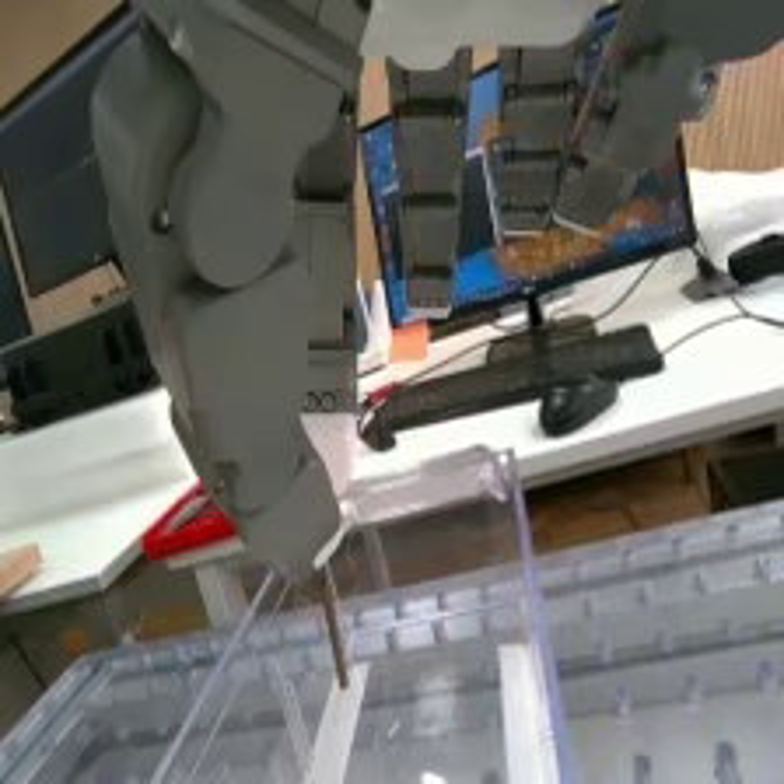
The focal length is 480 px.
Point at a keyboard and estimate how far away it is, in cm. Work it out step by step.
Position in the image: (516, 372)
Endpoints: (376, 413), (649, 336)
Size in pixels = √((649 - 376)² + (413 - 336)²) = 284 px
Real size ≈ 42.8 cm
Distance from the camera = focal length × real size / size in pixels = 480 × 42.8 / 284 = 72.3 cm
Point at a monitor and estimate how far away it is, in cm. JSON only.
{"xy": [50, 176], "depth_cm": 109.0}
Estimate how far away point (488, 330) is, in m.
1.144
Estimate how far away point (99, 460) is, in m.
0.940
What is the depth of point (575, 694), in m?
0.189
